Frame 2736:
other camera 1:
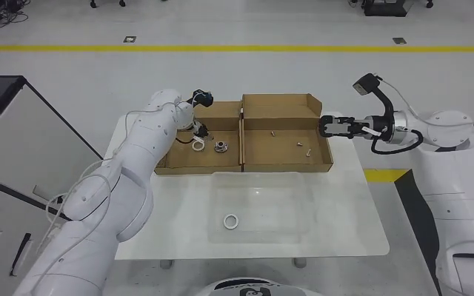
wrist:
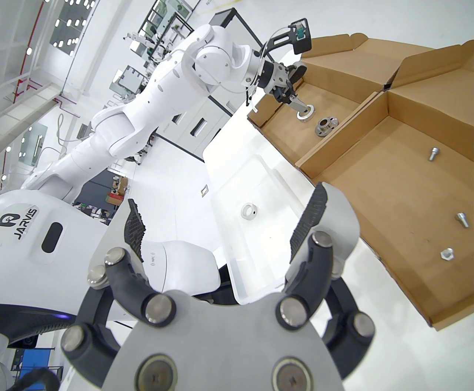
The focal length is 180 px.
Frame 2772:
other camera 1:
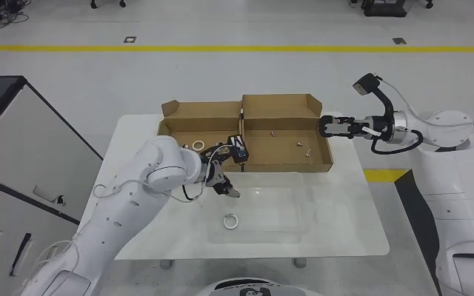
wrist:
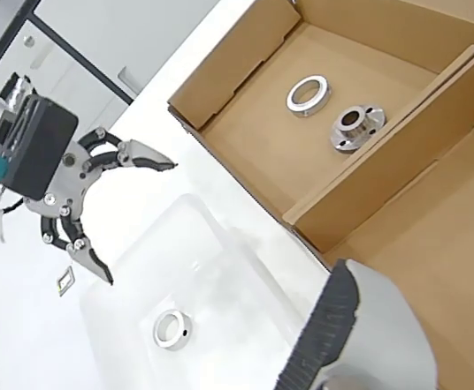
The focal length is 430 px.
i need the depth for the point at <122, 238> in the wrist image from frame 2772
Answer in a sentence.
The point at <122, 238> in the wrist image from frame 2772 is at a depth of 0.69 m.
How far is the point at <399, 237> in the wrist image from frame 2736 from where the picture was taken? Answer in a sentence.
From the lens, the point at <399, 237> in the wrist image from frame 2736 is about 0.27 m away.
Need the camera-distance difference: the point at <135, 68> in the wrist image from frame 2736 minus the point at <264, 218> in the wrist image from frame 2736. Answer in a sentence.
The extra depth of the point at <135, 68> in the wrist image from frame 2736 over the point at <264, 218> in the wrist image from frame 2736 is 4.42 m.
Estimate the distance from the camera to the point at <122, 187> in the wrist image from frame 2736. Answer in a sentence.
The camera sees the point at <122, 187> in the wrist image from frame 2736 at a depth of 4.75 m.
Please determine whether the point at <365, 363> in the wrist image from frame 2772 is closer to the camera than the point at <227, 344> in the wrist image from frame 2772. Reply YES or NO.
YES.
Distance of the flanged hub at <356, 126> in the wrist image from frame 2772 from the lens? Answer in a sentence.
The depth of the flanged hub at <356, 126> in the wrist image from frame 2772 is 0.50 m.
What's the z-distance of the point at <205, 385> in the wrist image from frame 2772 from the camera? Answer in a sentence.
The range from the camera to the point at <205, 385> in the wrist image from frame 2772 is 0.44 m.
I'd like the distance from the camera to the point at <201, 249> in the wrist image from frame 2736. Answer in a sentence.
Measured from the camera, the point at <201, 249> in the wrist image from frame 2736 is 0.63 m away.
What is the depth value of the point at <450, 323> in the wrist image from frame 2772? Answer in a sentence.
The estimated depth of the point at <450, 323> in the wrist image from frame 2772 from the camera is 0.37 m.
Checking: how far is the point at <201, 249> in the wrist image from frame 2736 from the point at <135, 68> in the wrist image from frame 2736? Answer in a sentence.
Going straight from the point at <201, 249> in the wrist image from frame 2736 to the point at <135, 68> in the wrist image from frame 2736 covers 6.15 m.
